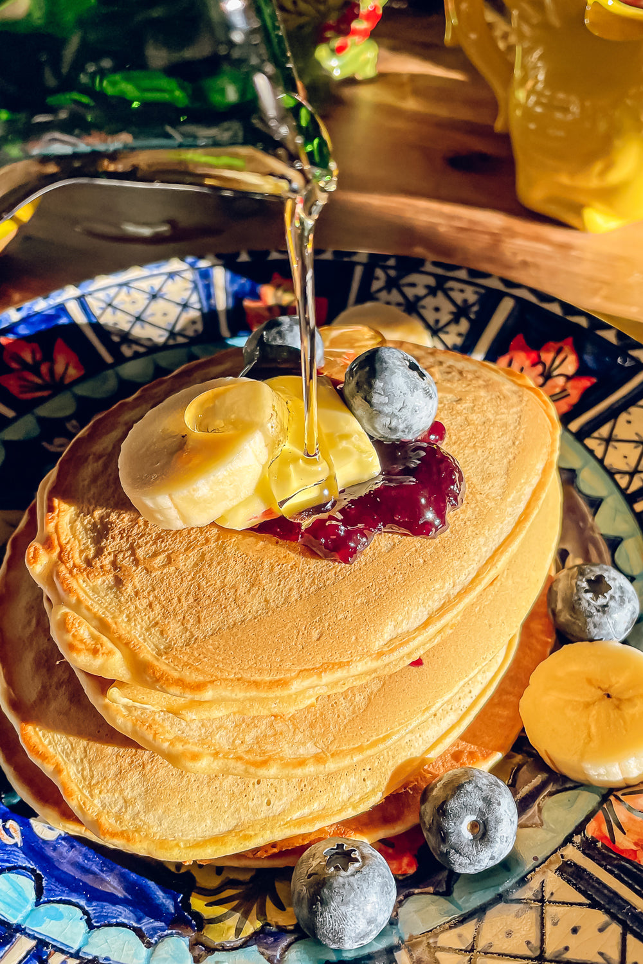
Depth reading at the syrup stream (m)? Return JSON. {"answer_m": 0.162}
Check which is bigger: the syrup stream or the pancake at (274, 582). Return JSON. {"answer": "pancake"}
Tell me how far it is between the berry jam at (384, 503) and the blueberry at (342, 892). I need it in m. Return JSON. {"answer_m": 0.068}
Jaw opening for the pat of butter (m)? Return JSON. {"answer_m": 0.024}
Is the blueberry at (342, 892)'s width under 0.03m? Return JSON. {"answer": true}
How much length does the berry jam have (m)? Return JSON. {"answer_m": 0.037}
I need the length of the sliced banana on pancake at (202, 451). I need it in m. Return JSON. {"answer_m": 0.032}
